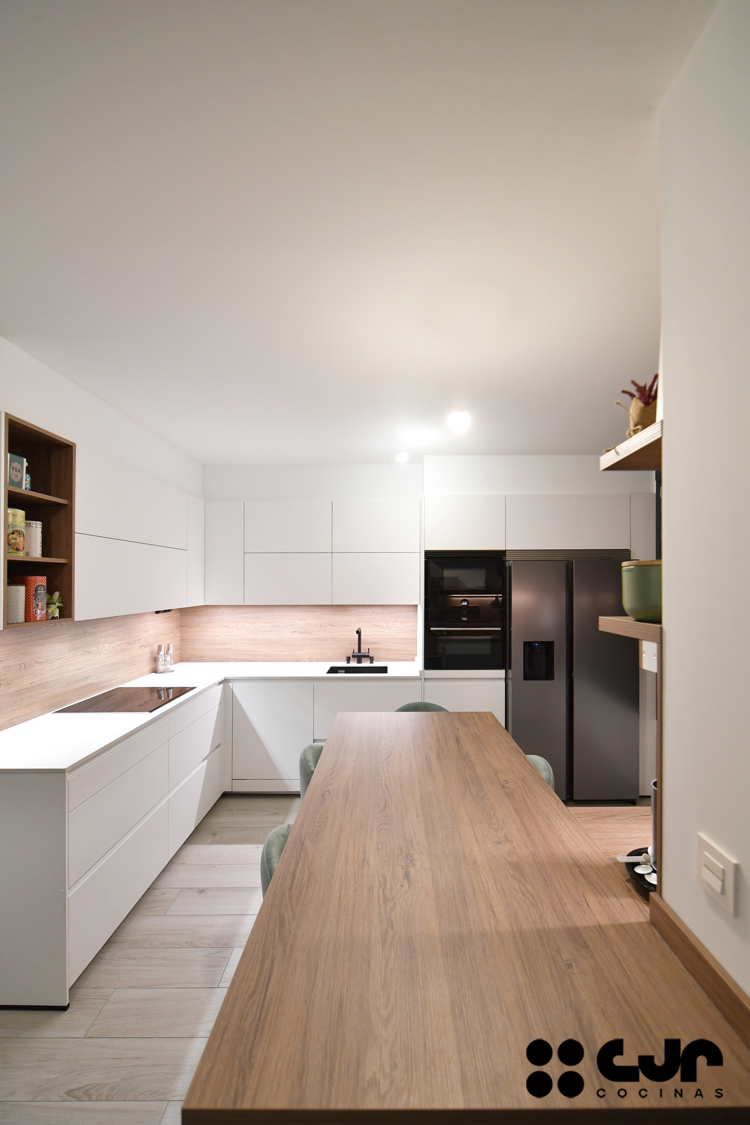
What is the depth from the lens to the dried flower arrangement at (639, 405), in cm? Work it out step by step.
Edge pixels: (631, 379), (630, 437)
Actual span across the line of sight ≈ 16.3 cm
Span in pixels = sqrt((631 - 630)^2 + (437 - 379)^2) = 58 px
Focal length ≈ 440 px
Depth = focal length * actual span / span in pixels = 440 * 16.3 / 58 = 123.7 cm
